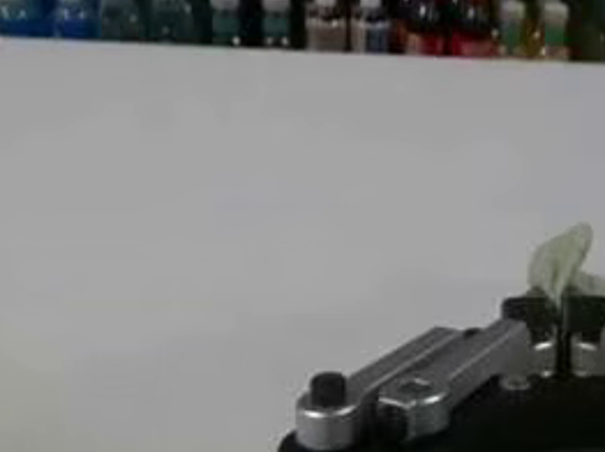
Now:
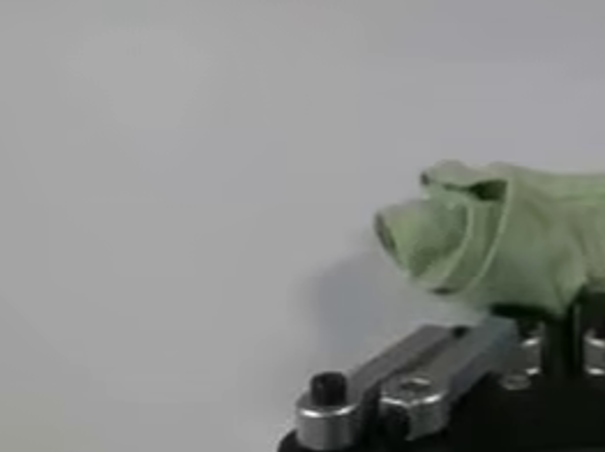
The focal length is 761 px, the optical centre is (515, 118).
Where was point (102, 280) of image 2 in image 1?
out of view
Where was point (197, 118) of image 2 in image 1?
out of view
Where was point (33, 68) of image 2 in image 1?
out of view
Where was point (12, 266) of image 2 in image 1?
out of view
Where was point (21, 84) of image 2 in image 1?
out of view
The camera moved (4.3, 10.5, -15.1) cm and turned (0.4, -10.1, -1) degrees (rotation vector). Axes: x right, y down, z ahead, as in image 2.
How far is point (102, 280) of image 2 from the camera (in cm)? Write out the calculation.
In image 1: out of view, so can't triangulate
Depth by eye ≈ 26.6 cm
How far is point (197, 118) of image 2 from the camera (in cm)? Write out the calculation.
In image 1: out of view, so can't triangulate
Depth by eye ≈ 36.0 cm
